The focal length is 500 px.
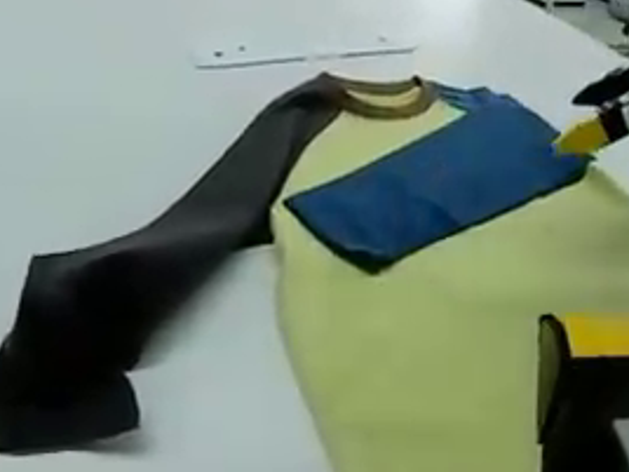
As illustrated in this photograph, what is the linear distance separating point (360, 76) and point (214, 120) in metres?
0.195

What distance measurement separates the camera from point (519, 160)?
0.438 m

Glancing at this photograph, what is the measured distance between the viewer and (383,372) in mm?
278

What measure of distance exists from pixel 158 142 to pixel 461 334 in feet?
0.963

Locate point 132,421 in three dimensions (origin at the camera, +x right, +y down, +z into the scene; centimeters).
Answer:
(-8.7, 9.9, 23.0)

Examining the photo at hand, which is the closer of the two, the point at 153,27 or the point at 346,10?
the point at 153,27

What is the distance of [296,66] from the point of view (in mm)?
550

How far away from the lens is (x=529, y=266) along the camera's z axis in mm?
351

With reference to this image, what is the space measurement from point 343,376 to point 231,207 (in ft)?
0.492

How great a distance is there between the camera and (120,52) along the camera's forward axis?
0.537 metres

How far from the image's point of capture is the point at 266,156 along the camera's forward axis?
40.3 cm

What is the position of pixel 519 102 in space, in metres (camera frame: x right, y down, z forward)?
(0.243, -0.142, 0.530)

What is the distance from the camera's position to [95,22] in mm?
599

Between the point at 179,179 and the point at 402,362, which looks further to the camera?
the point at 179,179

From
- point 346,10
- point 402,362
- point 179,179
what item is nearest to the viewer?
point 402,362

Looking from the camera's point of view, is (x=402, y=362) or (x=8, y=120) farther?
(x=8, y=120)

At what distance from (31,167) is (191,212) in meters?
0.151

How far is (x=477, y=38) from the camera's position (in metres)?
0.698

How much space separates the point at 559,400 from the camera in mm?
84

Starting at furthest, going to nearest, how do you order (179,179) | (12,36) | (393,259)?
(12,36) → (179,179) → (393,259)

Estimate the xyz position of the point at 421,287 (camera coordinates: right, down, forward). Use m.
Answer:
(0.071, 0.036, 0.327)

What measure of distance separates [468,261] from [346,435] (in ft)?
0.524

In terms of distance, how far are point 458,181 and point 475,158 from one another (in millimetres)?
42
